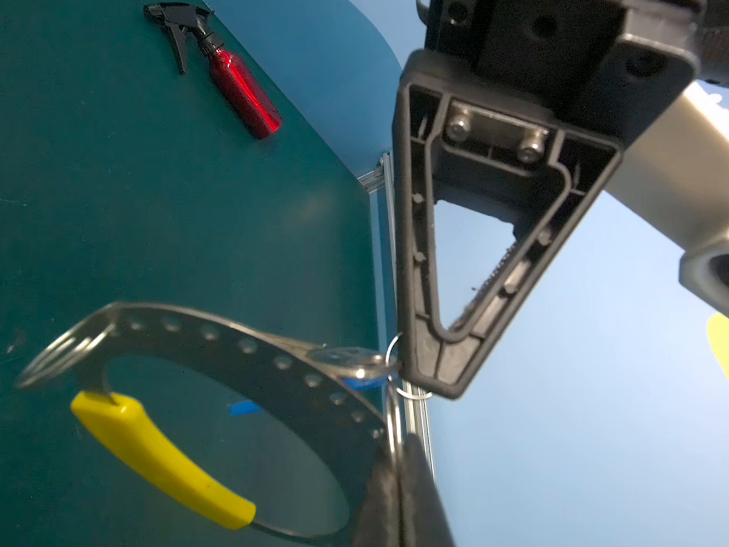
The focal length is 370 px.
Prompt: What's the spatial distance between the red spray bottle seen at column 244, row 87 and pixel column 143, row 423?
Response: I'd say 49.9 centimeters.

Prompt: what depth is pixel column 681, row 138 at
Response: 10.6 centimeters from the camera.

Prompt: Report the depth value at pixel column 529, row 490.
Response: That's 51.8 centimeters.

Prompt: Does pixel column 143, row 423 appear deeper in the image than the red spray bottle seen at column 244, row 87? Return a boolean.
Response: False

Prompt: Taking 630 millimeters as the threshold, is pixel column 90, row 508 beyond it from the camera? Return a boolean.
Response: False

